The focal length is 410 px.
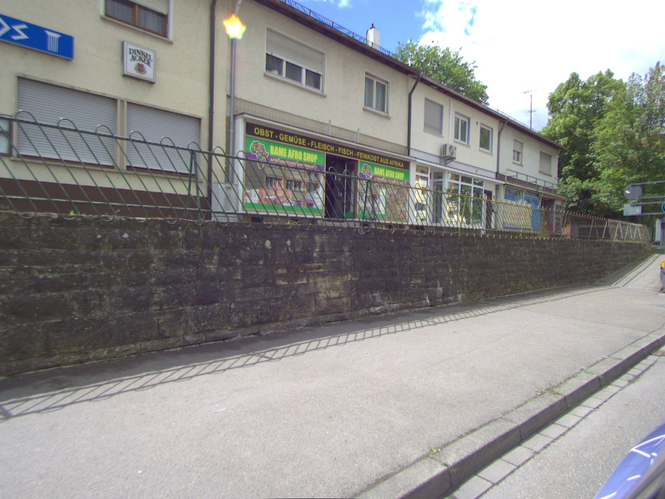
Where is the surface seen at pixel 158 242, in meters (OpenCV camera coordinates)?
(-1.99, -0.07, 4.63)

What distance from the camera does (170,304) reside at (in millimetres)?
4634

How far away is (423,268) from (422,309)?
82 cm

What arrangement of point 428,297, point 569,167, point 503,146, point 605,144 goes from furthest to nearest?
point 569,167 → point 605,144 → point 503,146 → point 428,297

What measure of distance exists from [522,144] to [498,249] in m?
17.6

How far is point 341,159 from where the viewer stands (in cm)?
1460

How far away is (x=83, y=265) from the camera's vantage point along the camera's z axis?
4.08 metres

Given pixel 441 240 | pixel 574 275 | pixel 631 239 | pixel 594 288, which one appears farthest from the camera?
pixel 631 239

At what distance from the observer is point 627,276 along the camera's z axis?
16743 mm

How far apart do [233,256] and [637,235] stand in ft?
77.3

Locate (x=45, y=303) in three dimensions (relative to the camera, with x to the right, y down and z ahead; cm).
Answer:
(-271, 49, 378)

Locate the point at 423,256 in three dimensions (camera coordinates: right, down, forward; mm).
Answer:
(1800, 141, 8299)

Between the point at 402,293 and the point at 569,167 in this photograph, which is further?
the point at 569,167

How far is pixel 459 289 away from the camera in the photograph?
29.9 ft

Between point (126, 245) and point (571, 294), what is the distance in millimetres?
11146

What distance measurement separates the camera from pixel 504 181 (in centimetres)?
2259

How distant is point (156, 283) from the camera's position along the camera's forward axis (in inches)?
180

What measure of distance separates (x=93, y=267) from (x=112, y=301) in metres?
0.39

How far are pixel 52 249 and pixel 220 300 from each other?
189cm

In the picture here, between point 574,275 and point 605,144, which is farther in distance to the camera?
point 605,144

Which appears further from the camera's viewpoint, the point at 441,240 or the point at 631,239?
the point at 631,239

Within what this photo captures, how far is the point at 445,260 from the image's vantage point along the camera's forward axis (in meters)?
8.91

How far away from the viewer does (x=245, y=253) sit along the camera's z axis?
5398 mm
